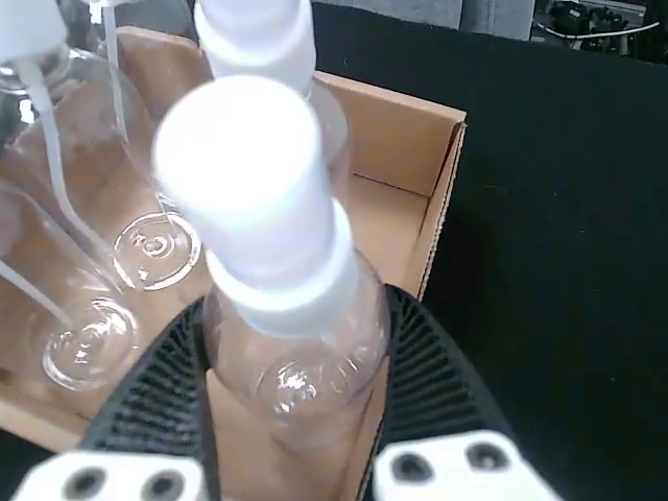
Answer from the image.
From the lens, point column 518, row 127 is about 0.23 m away.
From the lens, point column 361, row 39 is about 0.27 m away.
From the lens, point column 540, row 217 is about 0.21 m away.
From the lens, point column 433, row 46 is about 0.26 m away.
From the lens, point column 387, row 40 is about 0.27 m away.
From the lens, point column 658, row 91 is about 0.24 m away.
